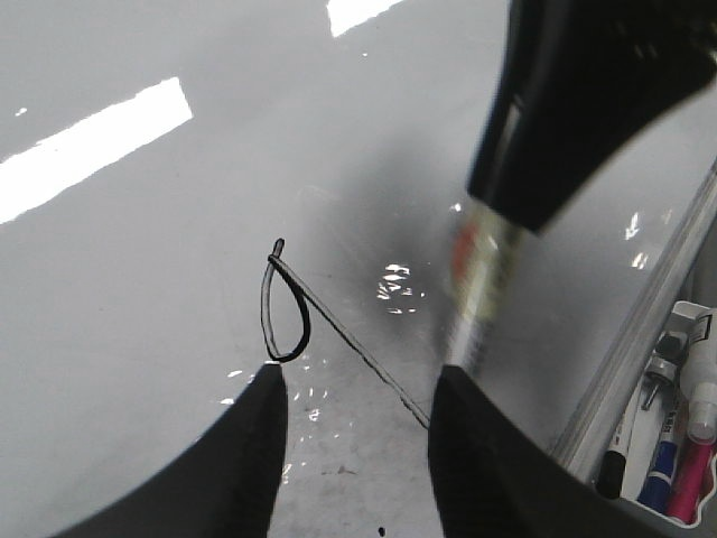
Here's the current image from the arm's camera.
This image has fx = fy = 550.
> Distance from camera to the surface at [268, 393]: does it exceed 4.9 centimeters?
yes
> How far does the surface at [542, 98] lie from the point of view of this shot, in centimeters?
roughly 15.7 centimeters
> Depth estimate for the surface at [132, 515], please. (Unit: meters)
roughly 0.063 meters
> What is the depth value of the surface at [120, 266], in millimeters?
roughly 197 millimeters
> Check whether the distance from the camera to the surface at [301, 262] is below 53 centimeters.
yes
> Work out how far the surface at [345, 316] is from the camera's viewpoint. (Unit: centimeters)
roughly 23.1 centimeters
